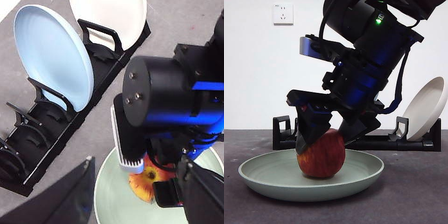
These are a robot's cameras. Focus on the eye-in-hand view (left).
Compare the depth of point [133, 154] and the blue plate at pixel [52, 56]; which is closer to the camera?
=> Pretty sure it's point [133, 154].
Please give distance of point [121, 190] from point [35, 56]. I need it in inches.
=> Roughly 12.2 in.
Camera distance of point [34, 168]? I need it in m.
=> 0.534 m, roughly.
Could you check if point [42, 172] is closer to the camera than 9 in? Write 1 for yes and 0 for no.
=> 0
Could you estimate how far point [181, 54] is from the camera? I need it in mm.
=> Its depth is about 219 mm.
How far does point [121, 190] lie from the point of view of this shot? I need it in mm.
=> Roughly 473 mm.
